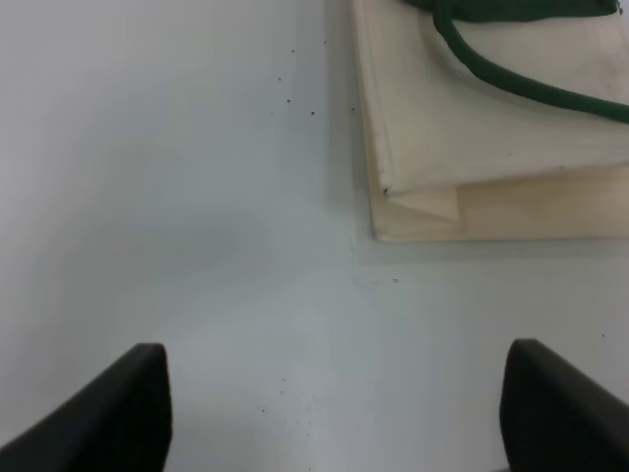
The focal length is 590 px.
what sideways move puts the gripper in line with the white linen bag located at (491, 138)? 101 mm right
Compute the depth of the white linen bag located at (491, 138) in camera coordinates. Around 357 mm
